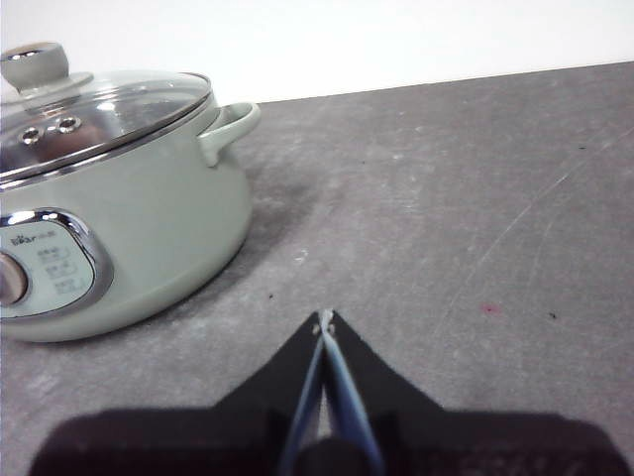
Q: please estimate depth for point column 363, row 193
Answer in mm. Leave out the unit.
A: 459
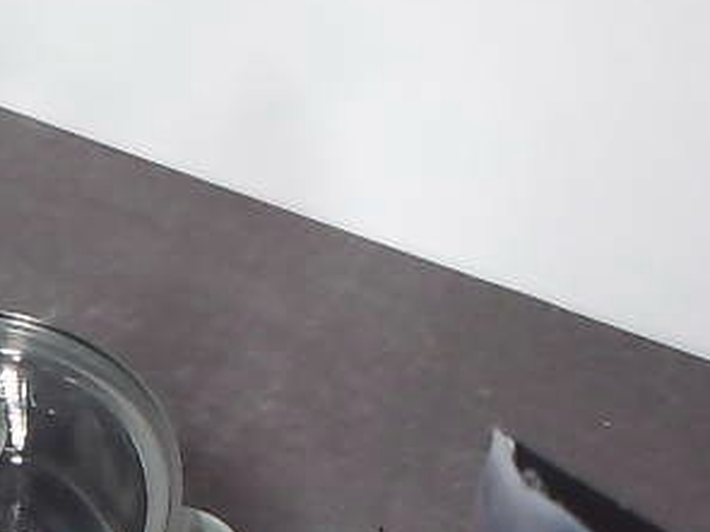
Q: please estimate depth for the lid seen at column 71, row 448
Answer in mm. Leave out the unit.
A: 592
